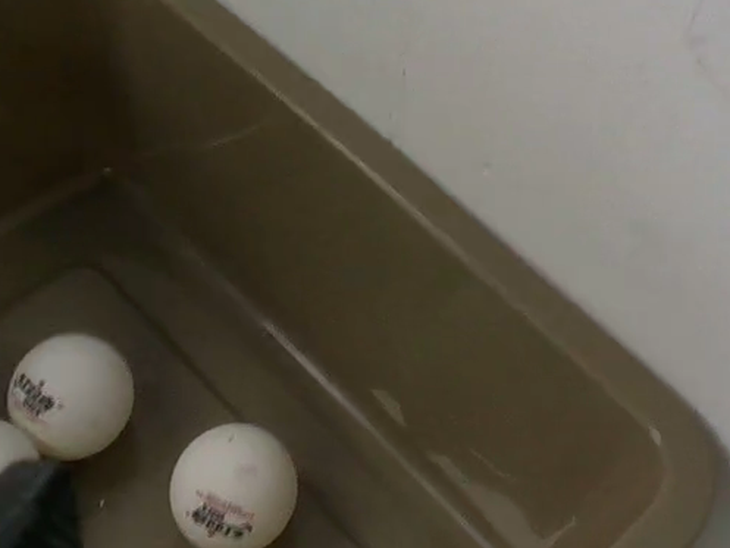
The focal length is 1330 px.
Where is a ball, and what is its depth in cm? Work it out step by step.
Location: (232, 488)
Opposite edges: (185, 538), (281, 442)
Size in the image = sqrt((281 - 185)^2 + (538 - 442)^2) = 136 px
Actual size ≈ 4.1 cm
Distance = focal length * actual size / size in the image = 1330 * 4.1 / 136 = 40.1 cm
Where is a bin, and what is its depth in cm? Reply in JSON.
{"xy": [576, 391], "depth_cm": 39.2}
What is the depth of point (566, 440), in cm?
40.4
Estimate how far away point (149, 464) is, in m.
0.45
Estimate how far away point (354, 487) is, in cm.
45.3
